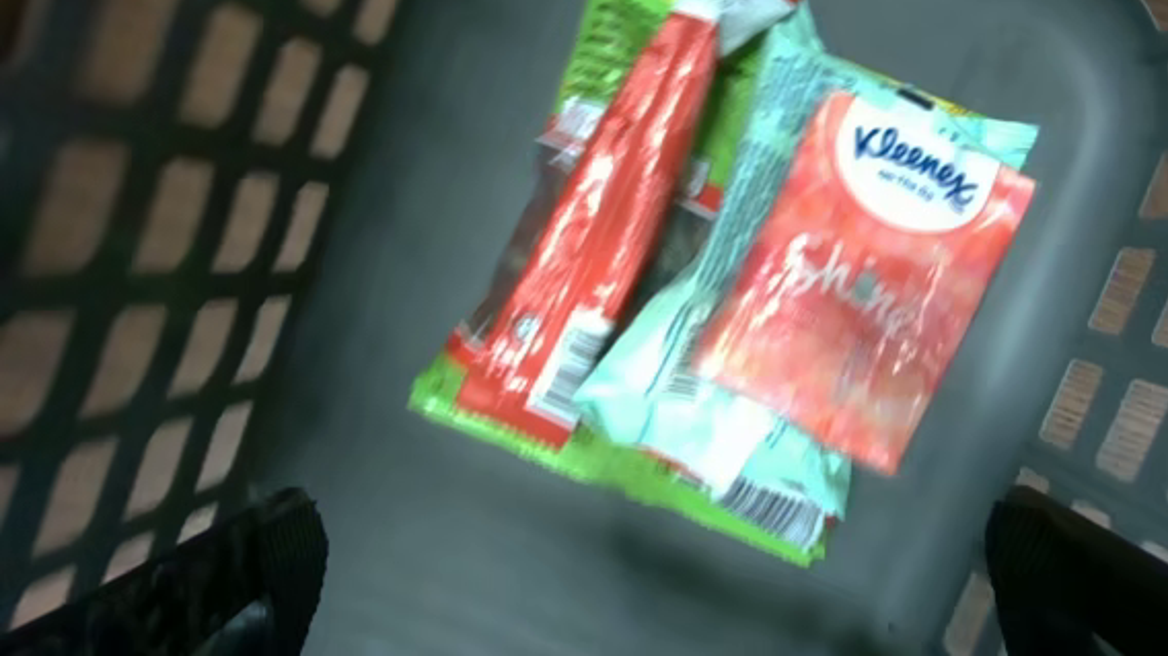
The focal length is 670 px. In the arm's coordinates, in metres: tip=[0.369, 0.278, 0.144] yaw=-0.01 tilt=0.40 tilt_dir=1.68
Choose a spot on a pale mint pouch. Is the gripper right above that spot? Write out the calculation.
Pale mint pouch: at (661, 410)
Where the gripper would land: (670, 397)
Error right in the picture ~ -0.002 m
Error up in the picture ~ -0.004 m
Picture right, in the arm's axes = (cos(yaw), sin(yaw)) = (cos(-0.01), sin(-0.01)) = (1.000, -0.010)
Picture up, in the arm's axes = (-sin(yaw), cos(yaw)) = (0.010, 1.000)
Move = error right * picture right + error up * picture up = -0.002 * (1.000, -0.010) + (-0.004) * (0.010, 1.000) = (-0.002, -0.004) m
Target = tip + move = (0.369, 0.278) + (-0.002, -0.004) = (0.367, 0.274) m
Distance to move = sqrt((-0.002)**2 + (-0.004)**2) = 0.004 m
Lined up (within 0.02 m)? 0.004 < 0.02, so yes
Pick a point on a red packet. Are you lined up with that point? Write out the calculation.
Red packet: at (833, 336)
Where the gripper would land: (670, 397)
Error right in the picture ~ 0.037 m
Error up in the picture ~ 0.020 m
Picture right, in the arm's axes = (cos(yaw), sin(yaw)) = (cos(-0.01), sin(-0.01)) = (1.000, -0.010)
Picture up, in the arm's axes = (-sin(yaw), cos(yaw)) = (0.010, 1.000)
Move = error right * picture right + error up * picture up = 0.037 * (1.000, -0.010) + 0.020 * (0.010, 1.000) = (0.037, 0.020) m
Target = tip + move = (0.369, 0.278) + (0.037, 0.020) = (0.406, 0.298) m
Distance to move = sqrt(0.037**2 + 0.020**2) = 0.042 m
Lined up (within 0.02 m)? 0.042 >= 0.02, so no
